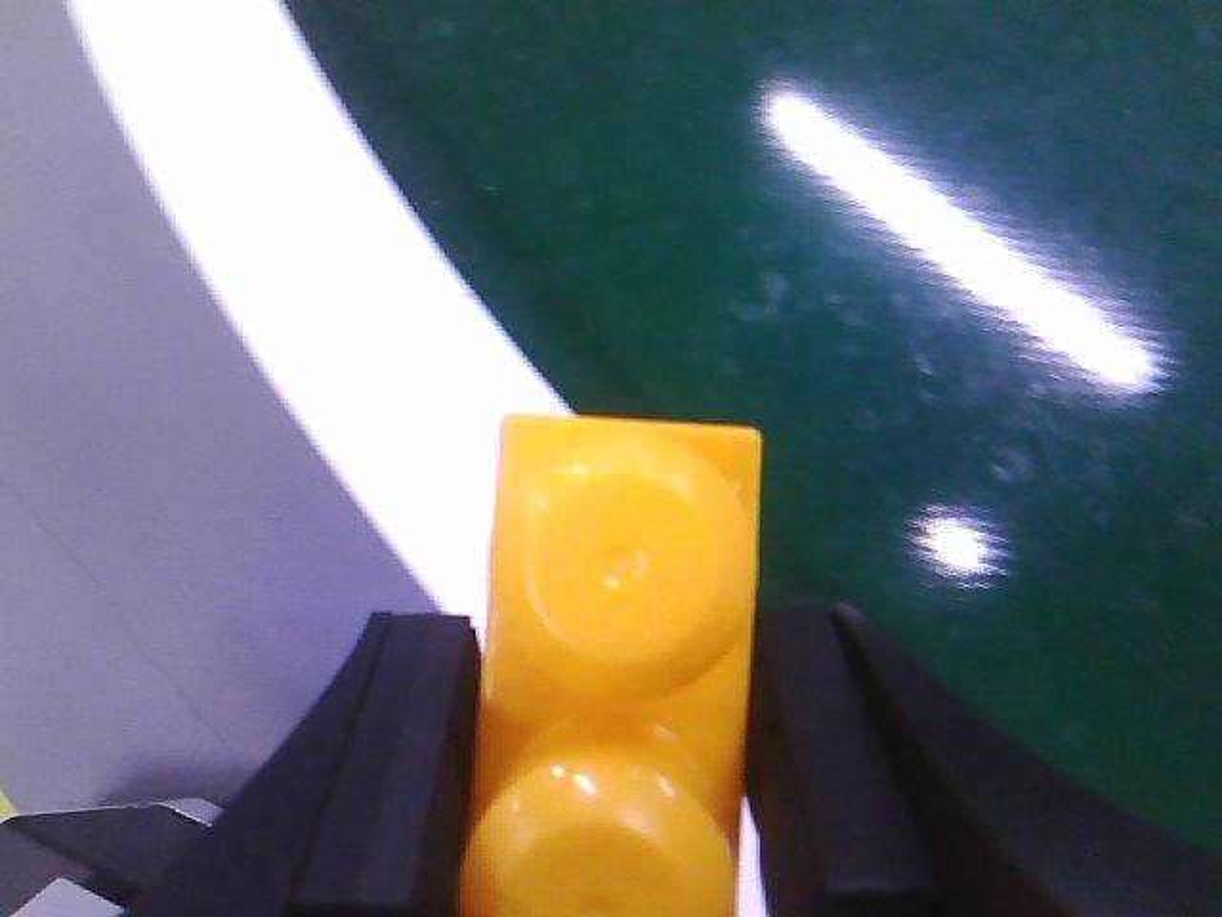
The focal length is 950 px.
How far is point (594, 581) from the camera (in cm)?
10.3
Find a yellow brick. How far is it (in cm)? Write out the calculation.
Position in the image: (617, 633)
Edges: (483, 662), (750, 681)
Apparent size = √((750 - 483)² + (681 - 662)²) = 268 px
True size ≈ 2.9 cm
Depth = focal length × true size / apparent size = 950 × 2.9 / 268 = 10.3 cm
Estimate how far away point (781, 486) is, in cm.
30.0
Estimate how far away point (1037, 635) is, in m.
0.299
